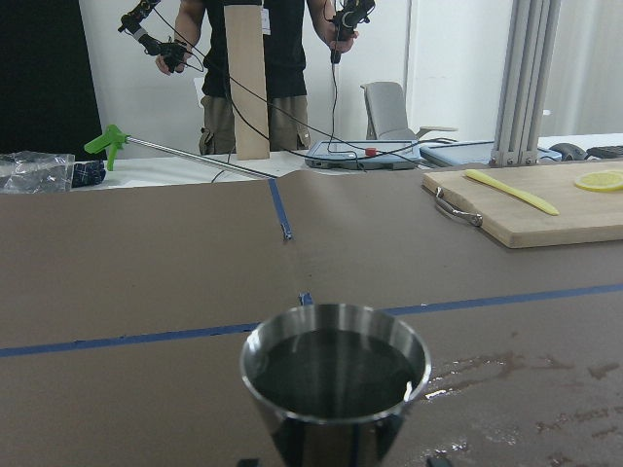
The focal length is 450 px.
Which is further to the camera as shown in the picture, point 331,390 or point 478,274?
point 478,274

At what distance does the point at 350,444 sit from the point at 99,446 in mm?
175

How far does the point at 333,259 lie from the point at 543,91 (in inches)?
18.87

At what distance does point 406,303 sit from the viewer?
1.180 ft

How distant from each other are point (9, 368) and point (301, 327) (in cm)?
25.8

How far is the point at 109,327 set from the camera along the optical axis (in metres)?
0.338

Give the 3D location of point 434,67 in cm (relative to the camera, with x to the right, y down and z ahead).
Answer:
(69.4, -95.3, 255.9)

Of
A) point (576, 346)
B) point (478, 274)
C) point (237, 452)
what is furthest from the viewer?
point (478, 274)

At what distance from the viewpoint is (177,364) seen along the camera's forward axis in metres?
0.297

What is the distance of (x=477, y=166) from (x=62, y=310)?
2.019 ft

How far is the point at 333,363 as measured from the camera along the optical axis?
14.5 centimetres

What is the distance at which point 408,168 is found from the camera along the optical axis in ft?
3.771

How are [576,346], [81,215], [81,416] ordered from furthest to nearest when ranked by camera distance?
[81,215] → [576,346] → [81,416]

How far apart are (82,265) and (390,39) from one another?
240.3 centimetres

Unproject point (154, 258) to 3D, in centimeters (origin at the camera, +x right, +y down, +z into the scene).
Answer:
(-15.6, 2.2, 44.8)

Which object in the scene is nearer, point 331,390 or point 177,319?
point 331,390

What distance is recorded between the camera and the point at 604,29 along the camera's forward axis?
2245 millimetres

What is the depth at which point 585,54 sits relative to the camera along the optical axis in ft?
7.621

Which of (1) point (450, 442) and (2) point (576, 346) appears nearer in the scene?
(1) point (450, 442)

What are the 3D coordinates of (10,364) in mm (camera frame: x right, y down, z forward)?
(-201, 86, 300)

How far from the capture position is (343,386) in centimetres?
14.6

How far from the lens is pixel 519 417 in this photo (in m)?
0.248

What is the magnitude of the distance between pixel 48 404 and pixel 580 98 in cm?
277.6
